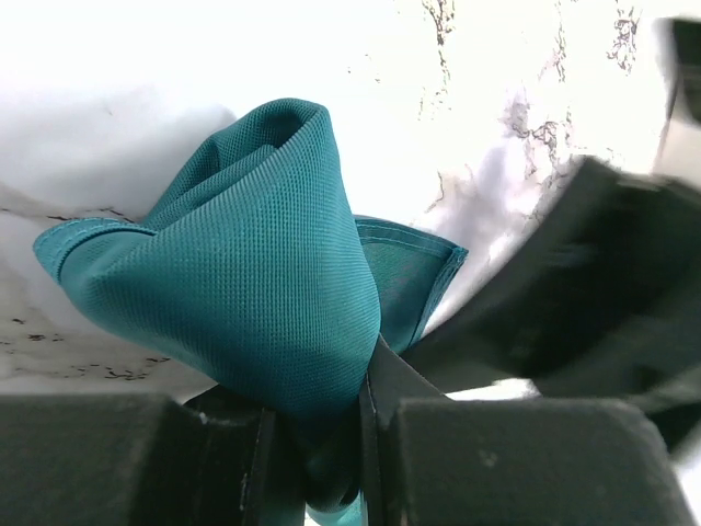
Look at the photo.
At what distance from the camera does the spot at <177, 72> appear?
About 85 mm
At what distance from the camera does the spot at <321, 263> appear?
About 80 mm
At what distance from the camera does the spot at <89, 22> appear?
About 72 mm
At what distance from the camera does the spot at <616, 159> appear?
About 335 mm
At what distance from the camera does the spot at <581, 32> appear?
About 197 mm
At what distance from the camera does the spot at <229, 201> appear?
About 71 mm
